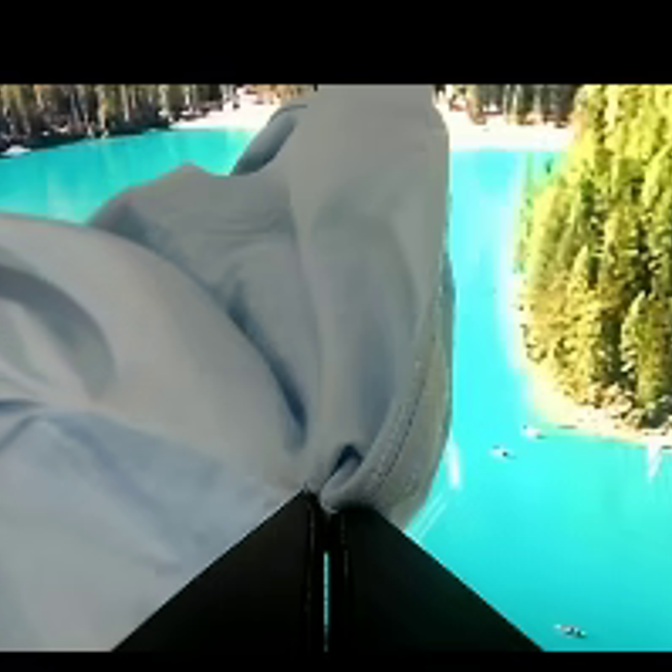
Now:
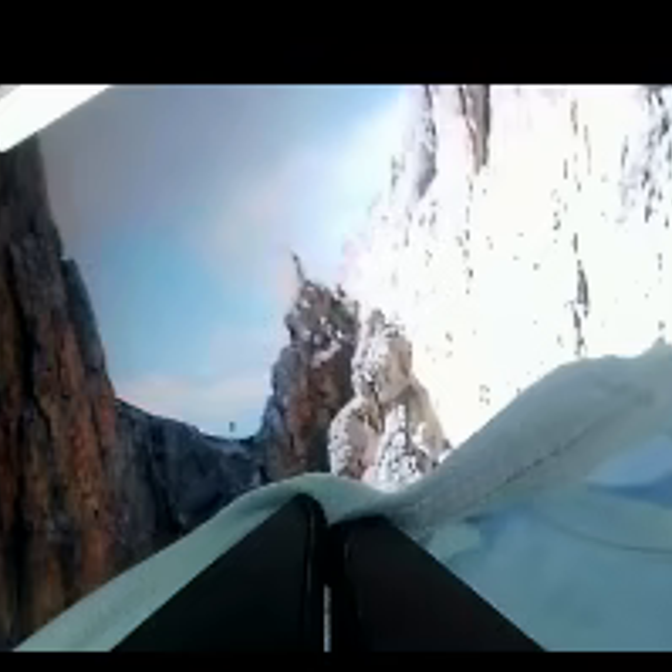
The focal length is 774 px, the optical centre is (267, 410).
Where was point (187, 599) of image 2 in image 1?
on the gripper
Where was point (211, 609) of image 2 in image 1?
on the gripper
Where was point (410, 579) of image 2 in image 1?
on the gripper
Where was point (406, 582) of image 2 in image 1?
on the gripper
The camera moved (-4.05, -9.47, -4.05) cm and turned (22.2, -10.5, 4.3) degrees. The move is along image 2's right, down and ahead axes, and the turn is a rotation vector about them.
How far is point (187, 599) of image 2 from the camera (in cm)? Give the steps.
In image 1: it moves with the camera, so can't triangulate
Depth by eye ≈ 11.8 cm
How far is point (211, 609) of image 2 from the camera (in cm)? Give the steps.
In image 1: it moves with the camera, so can't triangulate
Depth by eye ≈ 11.4 cm
